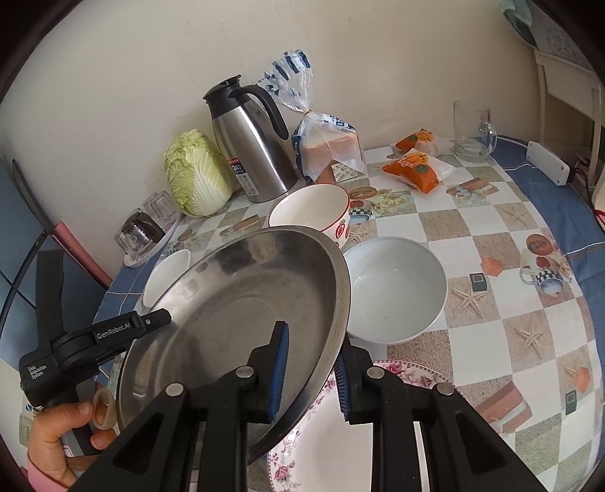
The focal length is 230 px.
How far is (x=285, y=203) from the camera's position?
33.6 cm

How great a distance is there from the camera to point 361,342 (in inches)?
8.95

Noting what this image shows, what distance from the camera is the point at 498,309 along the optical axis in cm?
18.4

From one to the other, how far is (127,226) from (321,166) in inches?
21.16

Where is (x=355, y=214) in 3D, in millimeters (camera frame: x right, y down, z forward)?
(77, -83, 355)

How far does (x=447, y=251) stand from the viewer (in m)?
0.253

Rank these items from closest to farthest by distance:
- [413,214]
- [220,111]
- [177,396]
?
1. [177,396]
2. [413,214]
3. [220,111]

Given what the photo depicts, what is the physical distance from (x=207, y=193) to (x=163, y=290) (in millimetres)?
235

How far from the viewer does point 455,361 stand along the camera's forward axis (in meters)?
0.176

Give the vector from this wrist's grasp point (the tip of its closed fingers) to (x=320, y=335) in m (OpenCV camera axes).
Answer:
(0.007, 0.007, 0.012)

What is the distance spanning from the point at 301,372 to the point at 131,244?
0.663 metres

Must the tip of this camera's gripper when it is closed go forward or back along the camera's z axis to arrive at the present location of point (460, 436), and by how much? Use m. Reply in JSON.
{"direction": "back", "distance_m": 0.088}

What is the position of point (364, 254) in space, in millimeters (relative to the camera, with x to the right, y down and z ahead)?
(61, -13, 239)

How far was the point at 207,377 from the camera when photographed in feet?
0.537

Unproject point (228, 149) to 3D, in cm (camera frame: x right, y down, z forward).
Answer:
(-15.5, -23.5, 40.3)

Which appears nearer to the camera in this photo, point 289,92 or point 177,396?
point 177,396

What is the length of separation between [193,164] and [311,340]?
17.65 inches

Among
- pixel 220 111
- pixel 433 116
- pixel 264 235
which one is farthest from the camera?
pixel 433 116

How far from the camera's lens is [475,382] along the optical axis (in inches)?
6.06

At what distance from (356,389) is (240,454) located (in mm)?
45

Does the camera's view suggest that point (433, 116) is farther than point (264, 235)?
Yes

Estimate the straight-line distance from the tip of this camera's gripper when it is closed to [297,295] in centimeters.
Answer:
5.0

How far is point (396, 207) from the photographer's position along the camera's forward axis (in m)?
0.333

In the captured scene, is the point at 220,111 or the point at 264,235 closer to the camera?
the point at 264,235

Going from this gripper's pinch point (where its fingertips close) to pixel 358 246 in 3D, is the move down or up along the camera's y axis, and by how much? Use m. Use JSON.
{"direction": "up", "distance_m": 0.058}

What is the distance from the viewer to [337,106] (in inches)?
16.79

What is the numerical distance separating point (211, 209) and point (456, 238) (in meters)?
0.499
